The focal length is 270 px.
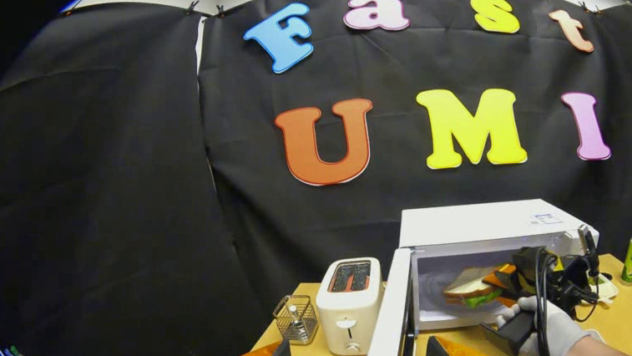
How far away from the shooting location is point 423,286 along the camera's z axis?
0.55 meters

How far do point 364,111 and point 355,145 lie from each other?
0.417 feet

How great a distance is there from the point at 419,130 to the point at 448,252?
0.50 meters

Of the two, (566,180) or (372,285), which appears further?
(566,180)

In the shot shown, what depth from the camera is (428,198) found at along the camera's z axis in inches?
30.25

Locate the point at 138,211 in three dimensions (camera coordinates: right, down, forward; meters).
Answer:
(-0.508, 0.070, 0.631)

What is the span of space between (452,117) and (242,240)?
0.82 metres

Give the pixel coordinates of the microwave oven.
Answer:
(492, 261)

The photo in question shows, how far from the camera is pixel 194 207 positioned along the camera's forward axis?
773 mm

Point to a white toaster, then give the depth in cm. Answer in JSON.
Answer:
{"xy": [348, 305], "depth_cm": 39.6}

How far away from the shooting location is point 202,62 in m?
0.85

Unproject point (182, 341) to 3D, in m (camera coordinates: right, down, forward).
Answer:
(-0.461, 0.538, 0.619)

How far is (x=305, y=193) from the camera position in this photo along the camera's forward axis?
0.83 meters

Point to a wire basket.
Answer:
(292,319)

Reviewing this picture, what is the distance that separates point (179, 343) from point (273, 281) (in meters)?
0.43

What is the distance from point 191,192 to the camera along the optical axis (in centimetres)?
77.2

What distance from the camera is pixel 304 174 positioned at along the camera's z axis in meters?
0.83

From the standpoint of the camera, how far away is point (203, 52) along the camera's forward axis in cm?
85.5

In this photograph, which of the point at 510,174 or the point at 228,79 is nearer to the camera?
the point at 510,174
